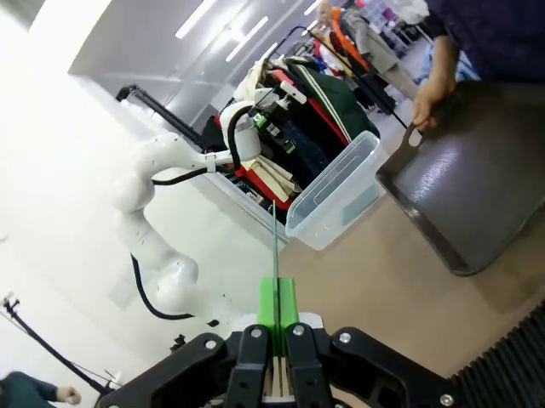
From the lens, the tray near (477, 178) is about 0.37 m away.
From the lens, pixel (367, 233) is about 0.65 m away.
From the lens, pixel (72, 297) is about 2.42 m away.
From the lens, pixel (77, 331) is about 2.49 m away.
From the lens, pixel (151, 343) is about 2.52 m away.
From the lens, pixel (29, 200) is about 2.11 m away.
